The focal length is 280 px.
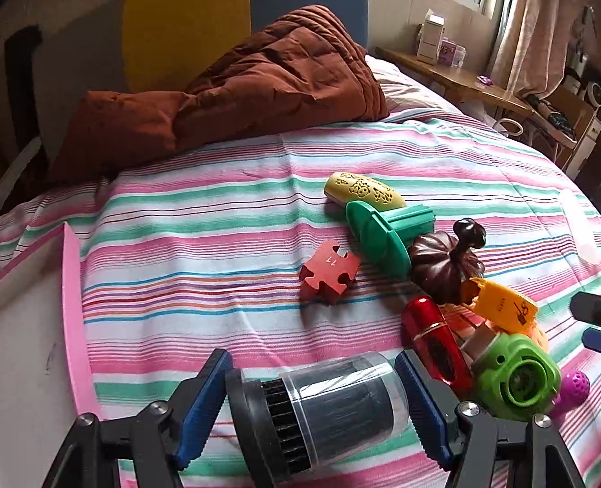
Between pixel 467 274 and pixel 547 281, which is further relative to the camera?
pixel 547 281

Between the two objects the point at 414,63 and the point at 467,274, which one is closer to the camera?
the point at 467,274

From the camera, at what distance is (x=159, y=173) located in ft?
0.91

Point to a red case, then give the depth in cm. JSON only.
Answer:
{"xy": [436, 342], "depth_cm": 14.5}

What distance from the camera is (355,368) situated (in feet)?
0.31

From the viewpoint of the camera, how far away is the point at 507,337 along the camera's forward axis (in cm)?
12.8

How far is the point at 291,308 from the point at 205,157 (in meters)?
0.21

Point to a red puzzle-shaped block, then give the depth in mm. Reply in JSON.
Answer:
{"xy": [329, 271], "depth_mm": 181}

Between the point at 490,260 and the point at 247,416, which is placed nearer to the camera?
the point at 247,416

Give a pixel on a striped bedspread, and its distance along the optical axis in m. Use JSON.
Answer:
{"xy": [235, 217], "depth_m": 0.232}

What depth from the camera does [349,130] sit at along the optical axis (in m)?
0.35

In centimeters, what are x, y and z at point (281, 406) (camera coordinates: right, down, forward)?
(-0.7, 5.2, 7.8)

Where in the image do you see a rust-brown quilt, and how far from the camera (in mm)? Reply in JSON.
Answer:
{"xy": [235, 92], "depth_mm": 287}

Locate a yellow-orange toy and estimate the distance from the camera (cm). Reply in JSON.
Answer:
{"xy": [503, 306], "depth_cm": 13.3}

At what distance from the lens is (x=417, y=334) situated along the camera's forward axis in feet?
0.51

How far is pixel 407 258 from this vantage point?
0.583 ft

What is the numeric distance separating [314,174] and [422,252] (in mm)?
145

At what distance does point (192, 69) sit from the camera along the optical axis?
2.119 ft

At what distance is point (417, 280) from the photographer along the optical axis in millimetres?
173

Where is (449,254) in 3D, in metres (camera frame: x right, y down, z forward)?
(0.105, 0.005, 0.174)

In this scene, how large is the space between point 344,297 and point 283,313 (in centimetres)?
4.5

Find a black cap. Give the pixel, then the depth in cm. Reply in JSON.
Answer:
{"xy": [315, 416], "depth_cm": 7.7}

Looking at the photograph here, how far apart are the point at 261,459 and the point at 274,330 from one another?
4.15 inches
